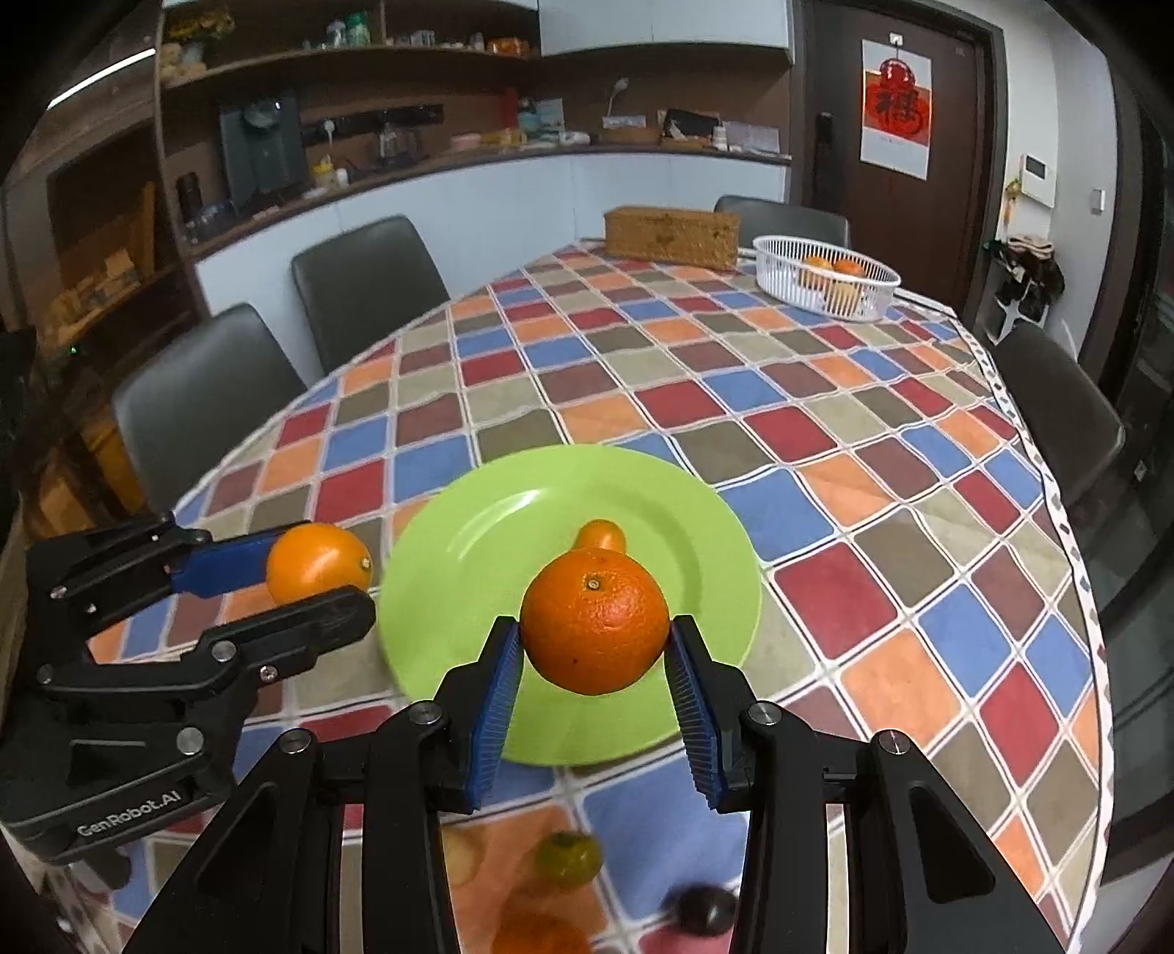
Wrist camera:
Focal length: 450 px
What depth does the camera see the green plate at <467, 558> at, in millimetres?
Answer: 278 mm
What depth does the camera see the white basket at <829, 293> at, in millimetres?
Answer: 568 mm
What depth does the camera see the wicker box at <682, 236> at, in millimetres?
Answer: 717 mm
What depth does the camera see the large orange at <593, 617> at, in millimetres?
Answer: 105 mm
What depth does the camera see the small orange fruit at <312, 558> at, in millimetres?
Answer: 114 mm
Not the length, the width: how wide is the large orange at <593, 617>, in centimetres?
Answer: 3.8 cm
